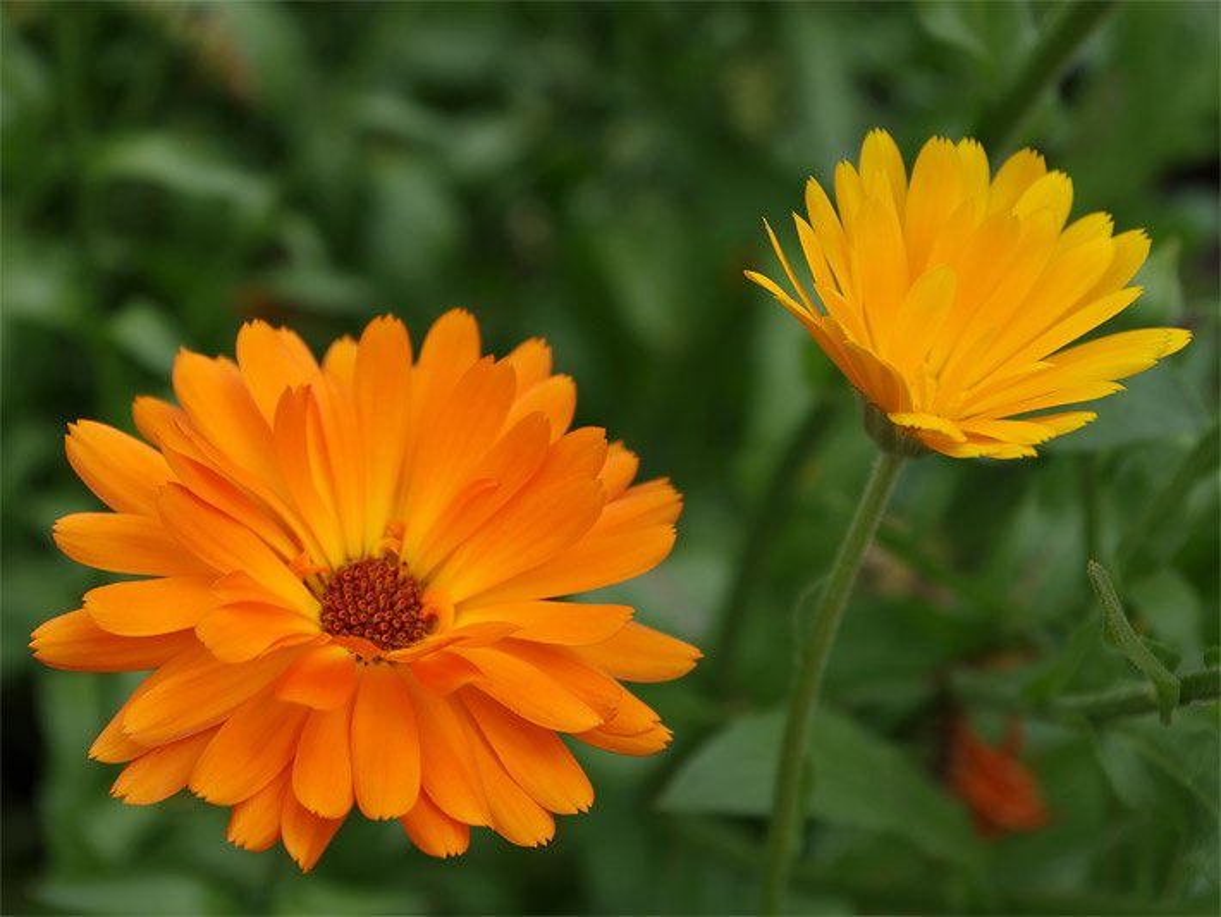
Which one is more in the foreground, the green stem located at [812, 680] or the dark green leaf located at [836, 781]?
the green stem
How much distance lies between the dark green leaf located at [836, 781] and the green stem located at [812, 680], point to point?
about 6.3 cm
